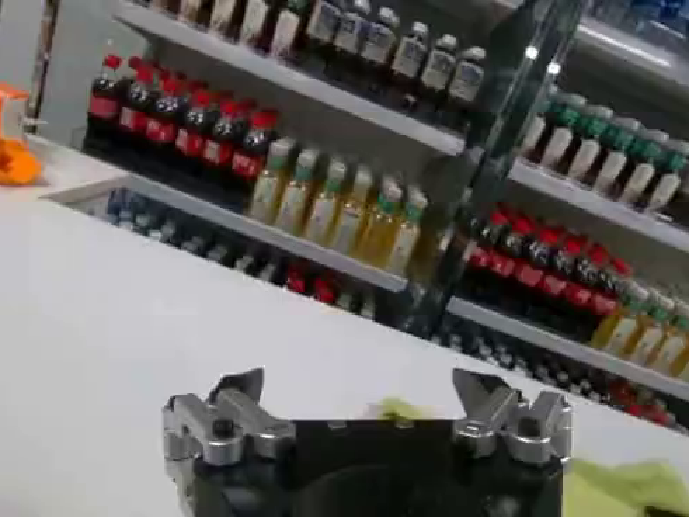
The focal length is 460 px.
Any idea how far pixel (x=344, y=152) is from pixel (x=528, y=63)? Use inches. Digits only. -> 23.0
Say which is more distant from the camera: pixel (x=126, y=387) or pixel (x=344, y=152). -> pixel (x=344, y=152)
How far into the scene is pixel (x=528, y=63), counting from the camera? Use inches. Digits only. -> 37.6
